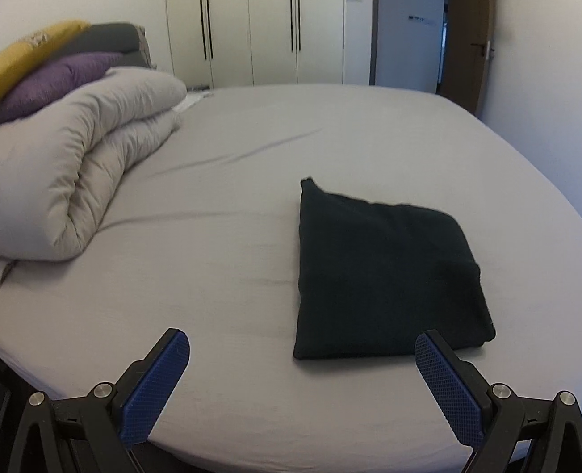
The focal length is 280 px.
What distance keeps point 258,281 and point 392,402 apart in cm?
18.7

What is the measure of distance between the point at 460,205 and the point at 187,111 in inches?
41.07

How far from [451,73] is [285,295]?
3.038 meters

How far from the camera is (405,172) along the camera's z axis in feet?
1.588

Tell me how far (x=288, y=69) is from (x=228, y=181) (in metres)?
2.043

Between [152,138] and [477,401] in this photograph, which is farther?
[152,138]

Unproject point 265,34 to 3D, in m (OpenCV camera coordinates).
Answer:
(-0.228, -1.671, 1.843)

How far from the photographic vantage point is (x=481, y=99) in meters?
1.816

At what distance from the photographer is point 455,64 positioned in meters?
2.015

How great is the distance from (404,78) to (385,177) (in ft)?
10.699

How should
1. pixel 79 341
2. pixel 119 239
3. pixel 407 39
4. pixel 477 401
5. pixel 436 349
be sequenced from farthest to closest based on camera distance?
pixel 407 39 → pixel 119 239 → pixel 79 341 → pixel 436 349 → pixel 477 401

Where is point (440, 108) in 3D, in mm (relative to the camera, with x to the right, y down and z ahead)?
(594, -530, 918)

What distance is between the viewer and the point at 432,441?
0.156 metres

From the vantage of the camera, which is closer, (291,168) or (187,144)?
(291,168)

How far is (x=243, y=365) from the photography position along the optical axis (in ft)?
0.731

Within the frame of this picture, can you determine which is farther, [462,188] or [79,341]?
[462,188]

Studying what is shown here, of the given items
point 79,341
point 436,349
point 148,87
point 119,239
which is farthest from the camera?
point 148,87

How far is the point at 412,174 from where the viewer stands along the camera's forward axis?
0.476 m

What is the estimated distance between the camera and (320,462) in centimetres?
15.9

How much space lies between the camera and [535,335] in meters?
0.206

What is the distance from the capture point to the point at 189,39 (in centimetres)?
184.8

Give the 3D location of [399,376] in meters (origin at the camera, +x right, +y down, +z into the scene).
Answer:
(0.094, 0.121, 0.206)

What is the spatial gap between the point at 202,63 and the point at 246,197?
2253 mm
